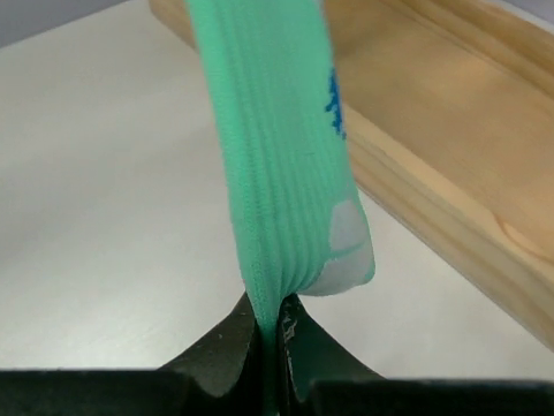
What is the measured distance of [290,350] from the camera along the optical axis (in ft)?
0.286

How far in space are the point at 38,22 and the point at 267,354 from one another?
0.628 metres

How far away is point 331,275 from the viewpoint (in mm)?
129

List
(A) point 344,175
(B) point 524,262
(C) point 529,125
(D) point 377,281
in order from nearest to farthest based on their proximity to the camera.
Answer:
(A) point 344,175
(B) point 524,262
(D) point 377,281
(C) point 529,125

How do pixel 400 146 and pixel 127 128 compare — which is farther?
pixel 127 128

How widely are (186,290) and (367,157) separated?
6.54 inches

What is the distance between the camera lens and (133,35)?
19.98 inches

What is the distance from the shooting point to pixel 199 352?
0.286 feet

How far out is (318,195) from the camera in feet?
0.380

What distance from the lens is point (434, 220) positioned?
31.7 centimetres

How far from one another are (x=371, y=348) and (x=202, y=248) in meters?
0.140

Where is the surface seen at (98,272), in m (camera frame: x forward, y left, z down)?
(0.321, 0.128, 0.046)

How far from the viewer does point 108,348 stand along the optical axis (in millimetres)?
287

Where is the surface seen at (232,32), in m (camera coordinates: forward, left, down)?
(0.093, 0.009, -0.036)

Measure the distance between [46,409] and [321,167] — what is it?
91 mm

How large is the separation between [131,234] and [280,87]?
0.878 feet

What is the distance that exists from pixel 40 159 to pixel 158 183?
0.362ft

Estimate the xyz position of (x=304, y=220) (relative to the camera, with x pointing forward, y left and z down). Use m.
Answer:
(0.114, -0.007, 0.003)

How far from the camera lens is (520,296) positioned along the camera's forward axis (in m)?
0.285

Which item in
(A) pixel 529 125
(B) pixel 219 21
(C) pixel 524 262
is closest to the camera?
(B) pixel 219 21

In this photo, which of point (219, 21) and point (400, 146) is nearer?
point (219, 21)

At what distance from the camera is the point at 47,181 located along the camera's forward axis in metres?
0.375

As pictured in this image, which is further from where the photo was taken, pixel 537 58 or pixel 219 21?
pixel 537 58
